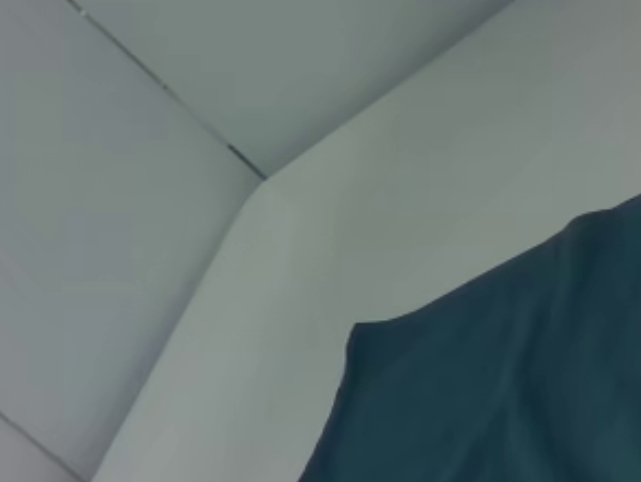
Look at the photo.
i need the depth for the surface at (230, 190)
Use centimetres.
Answer:
134.7 cm
How far back from the lens is the surface at (482, 408)? Use centimetres.
Answer:
66.4 cm
The surface at (116, 389) is how far from the camera? Use centimetres.
Answer:
119.1 cm
Am I right that the surface at (240, 398) is closer to the camera than the surface at (280, 251), or not? (yes/no)
Answer:
yes
How far does the surface at (380, 450) lie from the point of view of this shot? Use centimetres.
Answer:
72.3 cm
depth from camera for the surface at (358, 350)
Use centimetres.
Answer:
84.1 cm
